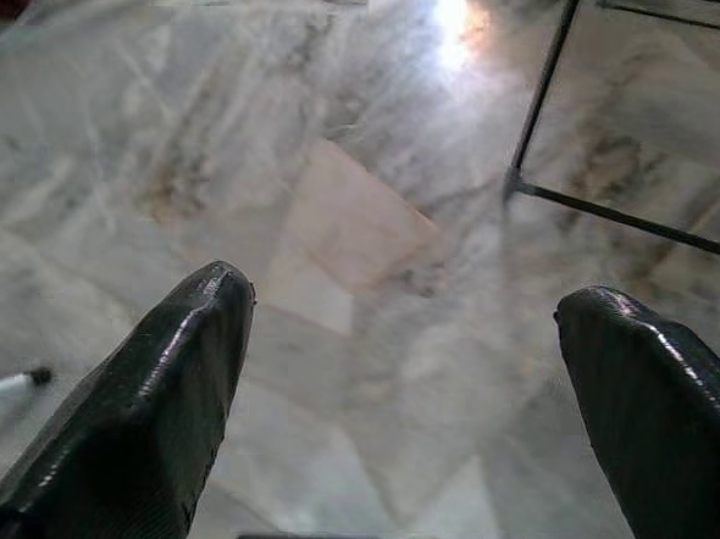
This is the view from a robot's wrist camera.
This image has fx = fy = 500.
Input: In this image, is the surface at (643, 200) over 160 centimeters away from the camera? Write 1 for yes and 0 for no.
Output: 0
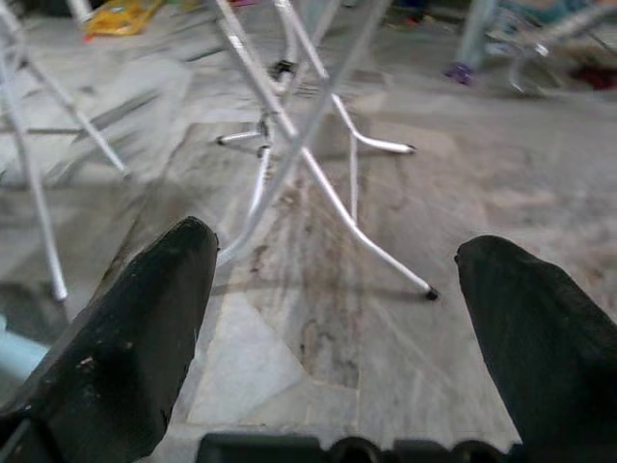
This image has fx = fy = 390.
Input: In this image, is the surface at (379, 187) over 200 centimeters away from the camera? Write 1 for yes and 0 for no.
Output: 0
